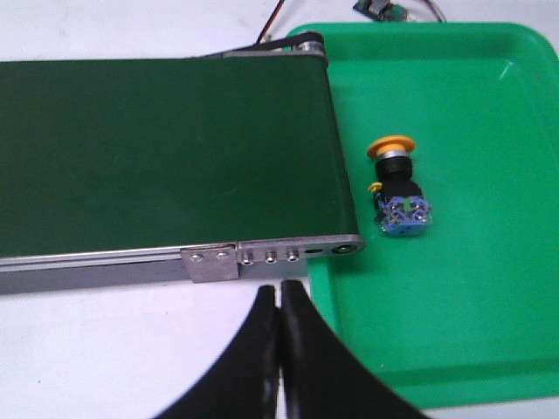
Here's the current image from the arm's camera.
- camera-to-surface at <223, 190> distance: 27.3 cm
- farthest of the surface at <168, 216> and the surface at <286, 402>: the surface at <168, 216>
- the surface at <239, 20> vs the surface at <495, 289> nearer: the surface at <495, 289>
